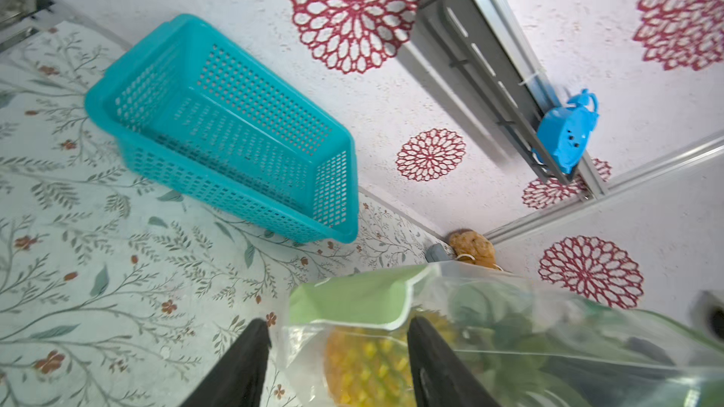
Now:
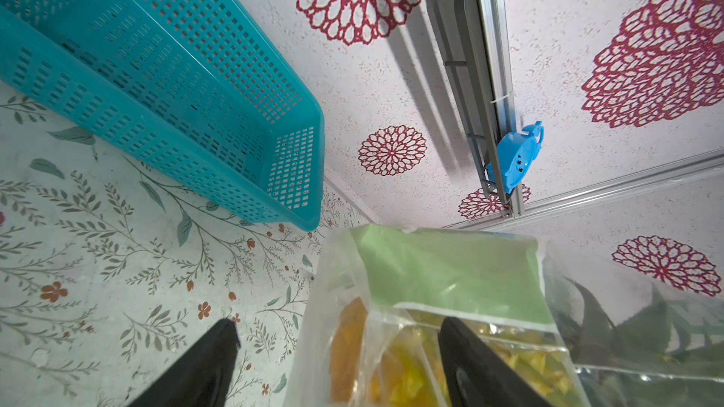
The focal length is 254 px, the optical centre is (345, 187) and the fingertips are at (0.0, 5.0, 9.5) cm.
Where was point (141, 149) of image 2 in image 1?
[212, 198]
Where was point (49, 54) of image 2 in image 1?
[149, 148]
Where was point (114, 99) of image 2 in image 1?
[189, 167]
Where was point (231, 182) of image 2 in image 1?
[278, 211]
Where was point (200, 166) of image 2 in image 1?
[252, 202]
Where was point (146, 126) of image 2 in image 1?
[211, 181]
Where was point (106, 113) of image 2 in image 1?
[186, 177]
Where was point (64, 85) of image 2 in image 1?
[161, 165]
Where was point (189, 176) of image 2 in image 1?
[247, 212]
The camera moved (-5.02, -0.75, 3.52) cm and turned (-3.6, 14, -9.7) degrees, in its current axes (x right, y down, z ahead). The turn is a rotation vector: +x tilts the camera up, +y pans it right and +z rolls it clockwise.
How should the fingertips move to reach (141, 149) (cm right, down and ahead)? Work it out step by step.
In image 1: (212, 198)
Lens distortion: small
With the camera's turn undone = (212, 198) rotated by (3.6, -14, 9.7) degrees = (121, 150)
Disparity in x = 121 - 141 = -20 px
Pixels from centre = 121 - 345 = -224 px
Depth = (focal length * move right - pixels from centre * move ahead) / disparity = (254 * (-5.02) - (-224) * 3.52) / (-20) = (-1275.08 - (-788.48)) / (-20) = -486.6 / (-20) = 24.3 cm
Right of the camera: about -19.4 cm
Down from the camera: about -3.4 cm
From the fingertips = (right, down, depth) - fingertips = (-19.4, -3.4, 24.3) - (0.0, 5.0, 9.5) = (-19.4, -8.4, 14.8) cm
Would the fingertips close on that exact spot? no
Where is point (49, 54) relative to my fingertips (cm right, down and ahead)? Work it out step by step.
In image 1: (149, 148)
Lens distortion: small, but non-square pixels can throw off triangulation
Depth: about 16.3 cm
Right of the camera: about -19.1 cm
Down from the camera: about -8.1 cm
From the fingertips = (right, down, depth) - fingertips = (-19.1, -8.1, 16.3) - (0.0, 5.0, 9.5) = (-19.1, -13.1, 6.8) cm
Would the fingertips close on that exact spot? no
